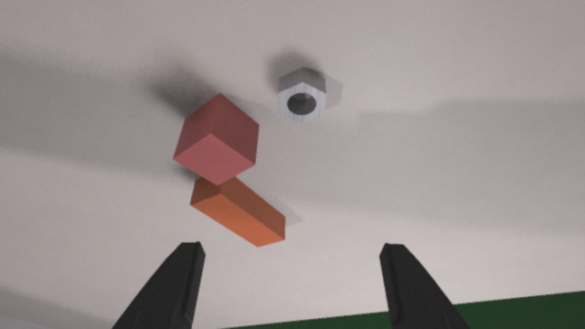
[INFO] the cube near [218, 141] lateral side vs the fingertips: left
[INFO] the block near [239, 210]/the nut closer to jaws: the nut
[INFO] point [266, 107] along-axis offset from the jaw tips: 4 inches
[INFO] gripper advance to level with the cube near [218, 141]: 3 inches
